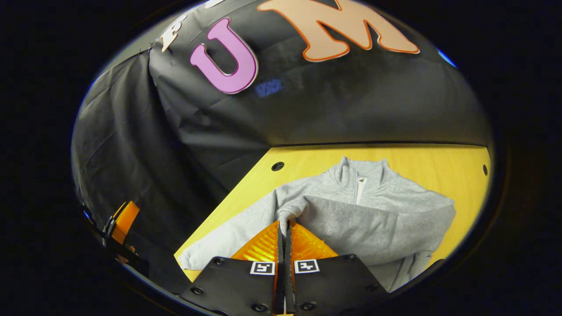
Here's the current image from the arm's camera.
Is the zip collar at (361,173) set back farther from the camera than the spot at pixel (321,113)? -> nope
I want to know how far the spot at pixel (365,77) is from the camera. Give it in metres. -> That's 0.245m.
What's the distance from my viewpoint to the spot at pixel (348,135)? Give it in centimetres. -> About 40.8cm from the camera.
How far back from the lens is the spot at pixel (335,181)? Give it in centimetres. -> Maybe 33.5cm.
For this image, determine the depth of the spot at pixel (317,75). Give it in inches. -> About 11.7in from the camera.
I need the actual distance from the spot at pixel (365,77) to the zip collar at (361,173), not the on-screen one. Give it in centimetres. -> 28.5cm or so.
